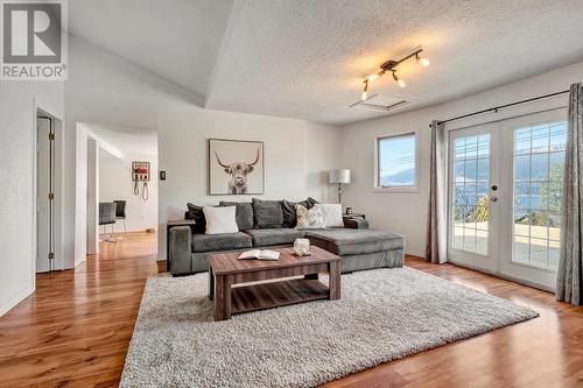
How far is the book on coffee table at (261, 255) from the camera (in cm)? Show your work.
Endpoints: (240, 254), (280, 256)
Actual size ~ 36.9 cm
Apparent size = sqrt((280 - 240)**2 + (256 - 254)**2) = 40 px
Focal length ~ 280 px
Depth = focal length * actual size / apparent size = 280 * 36.9 / 40 = 258.3 cm
